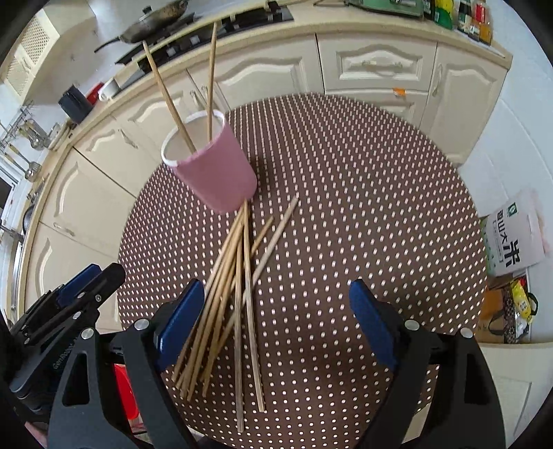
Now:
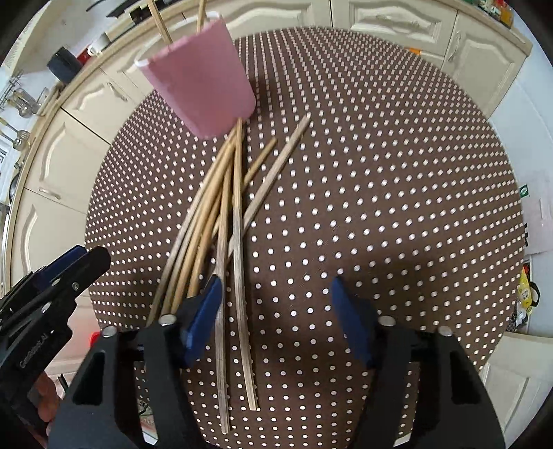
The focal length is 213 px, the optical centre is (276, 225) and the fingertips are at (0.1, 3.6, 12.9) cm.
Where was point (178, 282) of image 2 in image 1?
[207, 321]
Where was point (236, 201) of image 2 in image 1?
[246, 266]
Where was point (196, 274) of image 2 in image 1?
[220, 316]
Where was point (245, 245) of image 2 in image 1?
[254, 297]
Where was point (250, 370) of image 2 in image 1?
[259, 382]
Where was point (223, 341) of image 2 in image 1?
[240, 362]
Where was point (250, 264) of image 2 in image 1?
[258, 310]
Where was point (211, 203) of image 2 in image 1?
[228, 267]
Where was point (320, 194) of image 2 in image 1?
[306, 260]
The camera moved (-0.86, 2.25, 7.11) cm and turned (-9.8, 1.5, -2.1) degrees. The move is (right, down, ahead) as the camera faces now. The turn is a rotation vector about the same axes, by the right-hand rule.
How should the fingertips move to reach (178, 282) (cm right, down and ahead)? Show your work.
In image 1: (207, 321)
Lens distortion: large, but it has little effect on this depth
With the camera's turn undone = (207, 321) rotated by (9.8, -1.5, 2.1) degrees = (202, 278)
Parallax in x = 202 − 178 = 24 px
Pixels from centre = 202 − 276 = -74 px
Depth = (focal length × move right − pixels from centre × move ahead) ÷ parallax = (213 × (-0.86) − (-74) × 7.11) ÷ 24 = (-183.18 − (-526.14)) ÷ 24 = 342.96 ÷ 24 = 14.3 cm
Right of the camera ≈ -7.3 cm
Down from the camera ≈ 4.2 cm
Offset = (right, down, depth) − fingertips = (-7.3, 4.2, 14.3) − (0.1, 3.6, 12.9) = (-7.4, 0.6, 1.4) cm
Between the fingers? no
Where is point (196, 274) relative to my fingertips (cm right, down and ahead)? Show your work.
In image 1: (220, 316)
Lens distortion: too large to triangulate
Depth by eye ≈ 14.6 cm
Right of the camera ≈ -5.8 cm
Down from the camera ≈ 3.6 cm
Offset = (right, down, depth) − fingertips = (-5.8, 3.6, 14.6) − (0.1, 3.6, 12.9) = (-5.9, 0.0, 1.7) cm
Between the fingers? no
